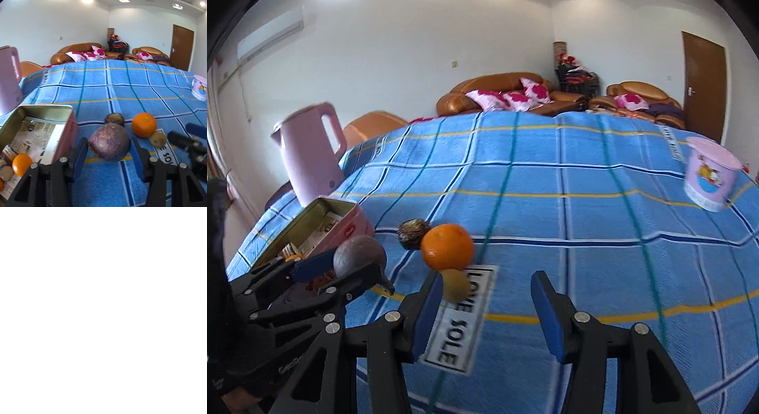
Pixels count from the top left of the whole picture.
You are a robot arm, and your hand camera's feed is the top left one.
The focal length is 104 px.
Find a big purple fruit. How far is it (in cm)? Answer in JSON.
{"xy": [109, 143], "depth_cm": 10.1}
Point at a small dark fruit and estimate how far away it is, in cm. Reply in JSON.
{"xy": [114, 119], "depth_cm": 18.3}
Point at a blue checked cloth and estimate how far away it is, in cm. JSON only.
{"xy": [128, 92], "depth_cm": 29.4}
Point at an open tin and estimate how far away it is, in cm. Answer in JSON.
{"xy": [47, 107], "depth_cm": 17.2}
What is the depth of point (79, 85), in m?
0.31
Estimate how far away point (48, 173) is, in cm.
6.2
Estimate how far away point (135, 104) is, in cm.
25.2
